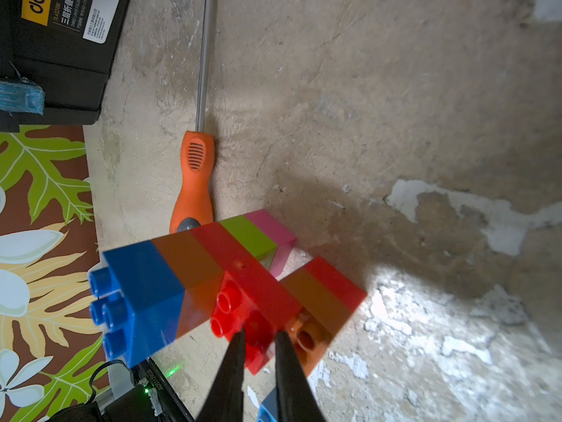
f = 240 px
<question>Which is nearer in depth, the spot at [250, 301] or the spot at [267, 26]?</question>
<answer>The spot at [250, 301].</answer>
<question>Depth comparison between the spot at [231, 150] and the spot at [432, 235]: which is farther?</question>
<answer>The spot at [231, 150].</answer>
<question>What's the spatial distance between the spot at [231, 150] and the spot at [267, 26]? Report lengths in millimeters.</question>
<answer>74 millimetres.</answer>
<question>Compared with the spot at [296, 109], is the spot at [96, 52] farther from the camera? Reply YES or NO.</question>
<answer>YES.</answer>
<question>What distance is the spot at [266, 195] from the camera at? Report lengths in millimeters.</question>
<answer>158 millimetres.</answer>
